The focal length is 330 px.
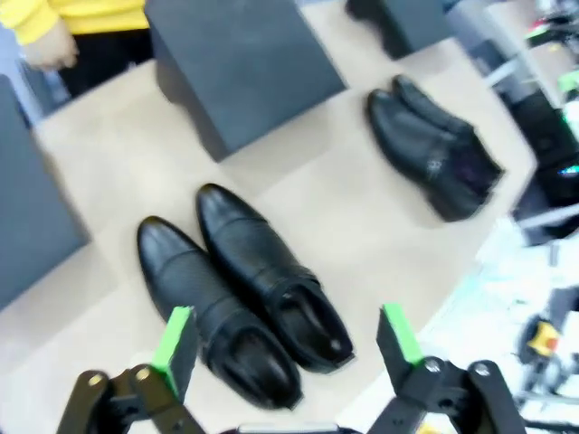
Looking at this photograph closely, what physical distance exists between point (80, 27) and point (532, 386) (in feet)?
4.511

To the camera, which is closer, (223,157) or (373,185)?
(223,157)

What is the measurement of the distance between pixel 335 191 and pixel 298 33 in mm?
240

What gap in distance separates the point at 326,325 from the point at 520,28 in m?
1.809

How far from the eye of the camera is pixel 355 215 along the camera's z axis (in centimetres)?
48.0

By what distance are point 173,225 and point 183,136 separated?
0.450 feet

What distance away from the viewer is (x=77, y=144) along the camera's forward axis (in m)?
0.377

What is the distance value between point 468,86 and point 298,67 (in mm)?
490

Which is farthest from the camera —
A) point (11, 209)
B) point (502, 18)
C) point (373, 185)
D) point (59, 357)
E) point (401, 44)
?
point (502, 18)

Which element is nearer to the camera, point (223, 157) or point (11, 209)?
point (11, 209)

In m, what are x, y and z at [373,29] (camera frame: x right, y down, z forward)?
(0.174, -0.396, 0.579)

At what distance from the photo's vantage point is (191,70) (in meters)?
0.353

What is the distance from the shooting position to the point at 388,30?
1.777 feet

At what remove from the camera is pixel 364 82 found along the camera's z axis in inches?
21.55

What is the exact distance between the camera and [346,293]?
44.8 cm

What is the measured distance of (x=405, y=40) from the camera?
0.529 m

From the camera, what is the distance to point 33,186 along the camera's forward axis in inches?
10.84

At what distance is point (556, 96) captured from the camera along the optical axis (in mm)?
1137

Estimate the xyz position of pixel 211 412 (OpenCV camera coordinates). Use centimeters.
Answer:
(-9.7, 23.9, 35.6)

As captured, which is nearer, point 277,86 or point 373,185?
point 277,86

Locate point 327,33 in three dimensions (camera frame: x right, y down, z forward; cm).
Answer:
(7.5, -35.8, 55.2)

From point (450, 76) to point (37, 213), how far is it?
806 millimetres

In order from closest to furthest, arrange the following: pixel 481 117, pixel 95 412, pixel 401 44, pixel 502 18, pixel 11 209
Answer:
pixel 95 412 < pixel 11 209 < pixel 401 44 < pixel 481 117 < pixel 502 18
